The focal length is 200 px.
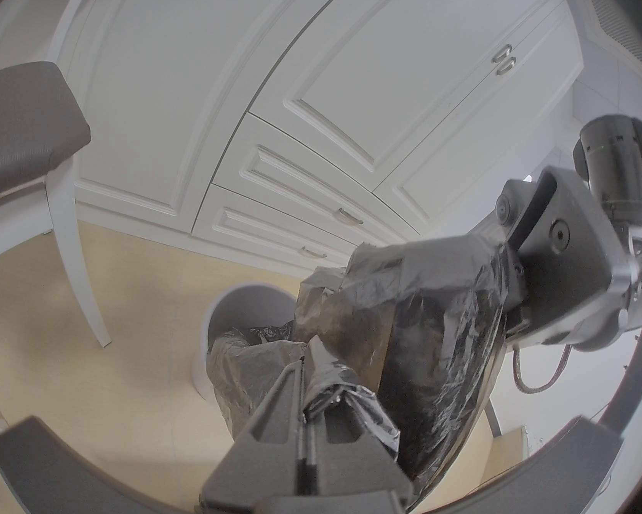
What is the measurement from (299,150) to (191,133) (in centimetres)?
23.6

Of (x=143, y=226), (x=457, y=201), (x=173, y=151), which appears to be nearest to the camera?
(x=173, y=151)

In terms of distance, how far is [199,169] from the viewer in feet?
1.245

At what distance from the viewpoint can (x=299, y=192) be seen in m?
0.508

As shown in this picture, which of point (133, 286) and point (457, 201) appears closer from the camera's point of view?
point (133, 286)

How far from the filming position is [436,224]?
79.4cm

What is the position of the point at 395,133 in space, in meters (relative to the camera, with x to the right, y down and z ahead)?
(0.193, -0.312, 0.447)

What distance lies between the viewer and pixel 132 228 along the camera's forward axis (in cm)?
41.5

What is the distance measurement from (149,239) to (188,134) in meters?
0.344

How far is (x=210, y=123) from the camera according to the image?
1.042 ft

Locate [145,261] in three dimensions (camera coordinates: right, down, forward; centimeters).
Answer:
(-48.3, 0.8, 42.9)

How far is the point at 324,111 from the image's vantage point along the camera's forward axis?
0.370 meters

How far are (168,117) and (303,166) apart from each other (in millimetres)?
315

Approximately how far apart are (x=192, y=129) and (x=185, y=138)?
0.084 ft

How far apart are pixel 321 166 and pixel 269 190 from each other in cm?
14.4

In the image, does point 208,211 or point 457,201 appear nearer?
point 208,211

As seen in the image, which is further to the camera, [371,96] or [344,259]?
[344,259]

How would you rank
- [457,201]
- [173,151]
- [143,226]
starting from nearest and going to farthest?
[173,151] < [143,226] < [457,201]

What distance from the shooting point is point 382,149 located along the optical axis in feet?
1.563

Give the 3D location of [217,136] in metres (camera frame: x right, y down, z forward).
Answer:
(-0.208, -0.251, 0.340)

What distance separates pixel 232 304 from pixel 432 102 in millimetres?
657

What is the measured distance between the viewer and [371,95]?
0.361 metres

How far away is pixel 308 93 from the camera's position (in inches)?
13.07
